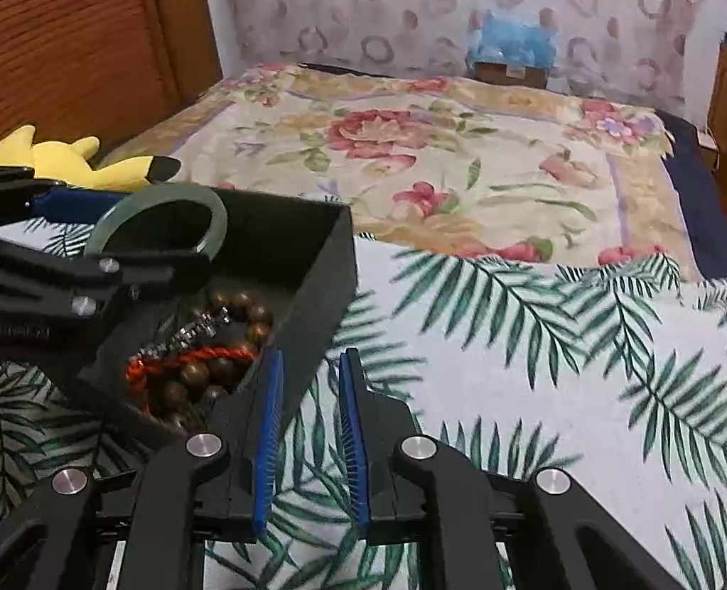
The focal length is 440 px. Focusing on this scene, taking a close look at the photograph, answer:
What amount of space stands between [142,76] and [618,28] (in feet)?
5.911

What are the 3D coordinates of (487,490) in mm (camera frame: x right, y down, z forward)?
(24, 36, 74)

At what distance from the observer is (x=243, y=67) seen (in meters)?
2.045

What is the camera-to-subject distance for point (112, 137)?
1.003 m

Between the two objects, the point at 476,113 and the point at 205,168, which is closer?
the point at 205,168

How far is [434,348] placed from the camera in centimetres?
21.2

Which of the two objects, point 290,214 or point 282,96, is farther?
point 282,96

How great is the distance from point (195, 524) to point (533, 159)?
0.966 m

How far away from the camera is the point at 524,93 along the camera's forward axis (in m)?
1.099

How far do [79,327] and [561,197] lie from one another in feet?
2.748

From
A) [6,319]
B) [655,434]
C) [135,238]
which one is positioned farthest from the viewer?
[135,238]

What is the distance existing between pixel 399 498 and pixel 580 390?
0.148m

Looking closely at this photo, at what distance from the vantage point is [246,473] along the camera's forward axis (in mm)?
75

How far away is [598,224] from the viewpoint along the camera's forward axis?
0.706m

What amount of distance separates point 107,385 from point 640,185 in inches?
39.08

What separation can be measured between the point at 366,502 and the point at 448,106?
3.808 feet

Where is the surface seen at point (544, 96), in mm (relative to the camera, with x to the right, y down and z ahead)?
(532, -548, 1085)

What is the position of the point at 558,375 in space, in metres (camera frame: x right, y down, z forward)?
(0.094, 0.040, 0.195)

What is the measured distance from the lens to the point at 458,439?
17.9 cm

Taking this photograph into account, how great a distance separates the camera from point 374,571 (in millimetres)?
142

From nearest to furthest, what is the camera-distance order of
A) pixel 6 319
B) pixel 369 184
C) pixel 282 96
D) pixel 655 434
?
pixel 6 319, pixel 655 434, pixel 369 184, pixel 282 96

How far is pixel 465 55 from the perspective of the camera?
1.694m

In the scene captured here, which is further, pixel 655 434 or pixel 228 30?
pixel 228 30
